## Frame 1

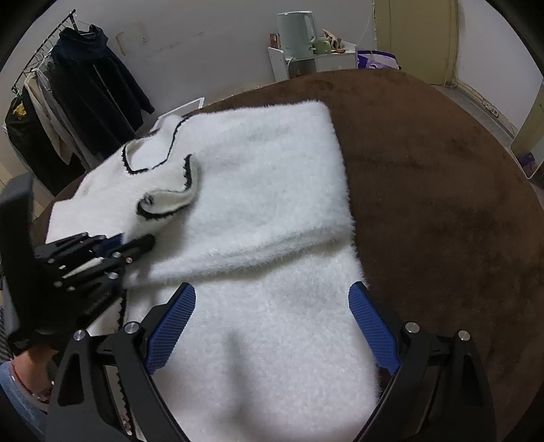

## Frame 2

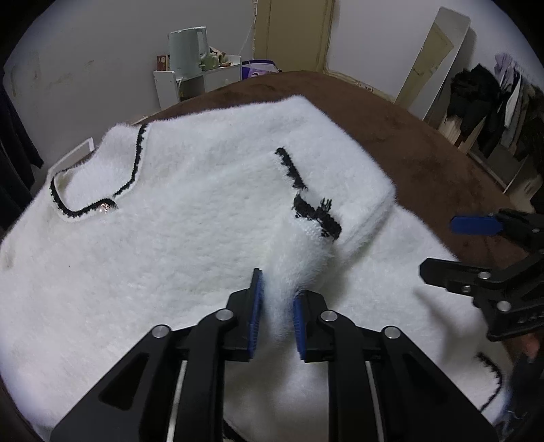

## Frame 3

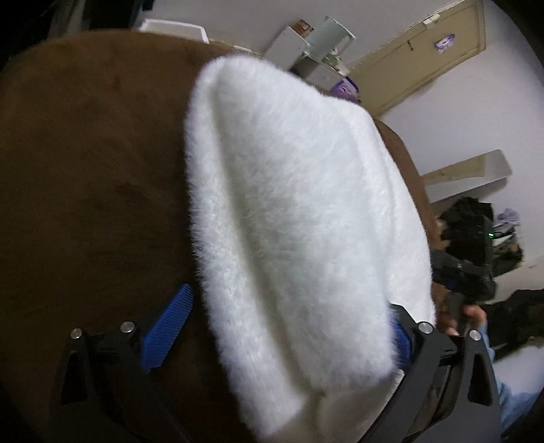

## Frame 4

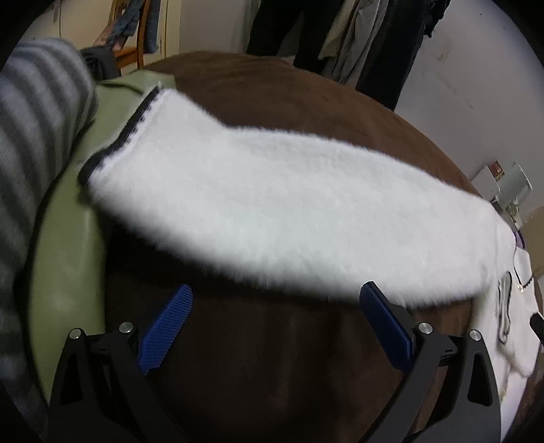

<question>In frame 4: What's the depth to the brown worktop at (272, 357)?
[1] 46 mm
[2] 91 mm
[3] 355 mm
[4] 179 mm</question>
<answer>2</answer>
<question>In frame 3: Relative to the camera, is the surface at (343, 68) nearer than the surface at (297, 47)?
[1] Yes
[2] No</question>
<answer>2</answer>
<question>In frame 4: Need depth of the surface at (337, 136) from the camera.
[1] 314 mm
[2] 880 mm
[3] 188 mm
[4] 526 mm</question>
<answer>3</answer>
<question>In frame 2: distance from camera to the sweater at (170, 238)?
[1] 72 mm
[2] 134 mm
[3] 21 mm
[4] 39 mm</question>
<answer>2</answer>
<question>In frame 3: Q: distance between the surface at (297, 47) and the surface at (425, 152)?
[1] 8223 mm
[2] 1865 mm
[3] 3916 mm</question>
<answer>2</answer>
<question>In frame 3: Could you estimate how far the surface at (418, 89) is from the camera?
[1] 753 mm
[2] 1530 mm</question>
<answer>2</answer>
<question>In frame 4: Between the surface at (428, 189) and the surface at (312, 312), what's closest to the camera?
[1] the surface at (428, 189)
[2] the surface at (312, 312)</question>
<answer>2</answer>
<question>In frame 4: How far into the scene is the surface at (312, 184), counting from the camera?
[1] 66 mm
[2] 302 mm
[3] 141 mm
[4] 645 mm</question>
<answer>3</answer>
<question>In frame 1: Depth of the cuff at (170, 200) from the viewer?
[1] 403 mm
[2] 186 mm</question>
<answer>2</answer>
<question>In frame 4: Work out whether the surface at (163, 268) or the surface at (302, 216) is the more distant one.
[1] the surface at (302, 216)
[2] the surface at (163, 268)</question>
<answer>1</answer>
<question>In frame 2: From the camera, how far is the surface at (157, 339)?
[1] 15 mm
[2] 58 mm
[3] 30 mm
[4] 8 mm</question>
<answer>2</answer>
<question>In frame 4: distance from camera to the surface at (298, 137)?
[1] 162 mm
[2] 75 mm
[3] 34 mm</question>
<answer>1</answer>
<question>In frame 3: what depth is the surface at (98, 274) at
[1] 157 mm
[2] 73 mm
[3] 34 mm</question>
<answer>2</answer>
